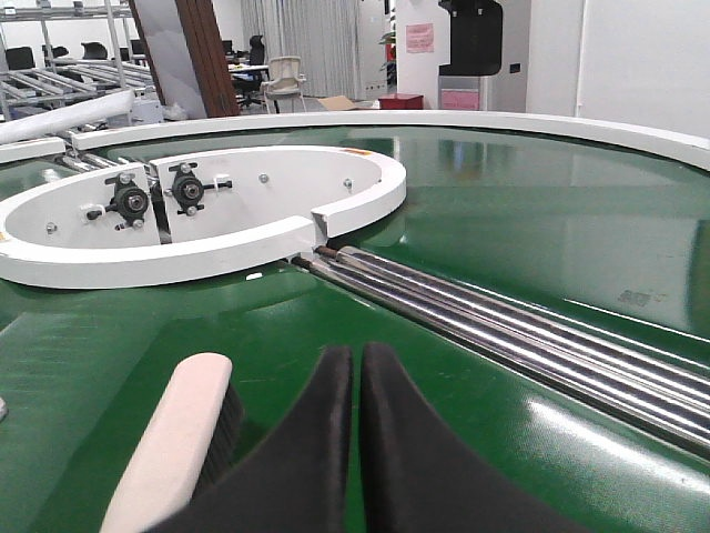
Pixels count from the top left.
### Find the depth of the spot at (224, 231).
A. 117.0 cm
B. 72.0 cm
A

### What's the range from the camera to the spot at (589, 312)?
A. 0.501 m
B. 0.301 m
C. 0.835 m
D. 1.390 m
A

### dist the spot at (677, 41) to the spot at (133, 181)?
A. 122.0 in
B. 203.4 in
A

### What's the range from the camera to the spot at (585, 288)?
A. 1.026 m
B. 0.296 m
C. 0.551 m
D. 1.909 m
C

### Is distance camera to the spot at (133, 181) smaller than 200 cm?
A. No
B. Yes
B

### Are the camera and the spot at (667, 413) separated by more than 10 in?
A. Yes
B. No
A

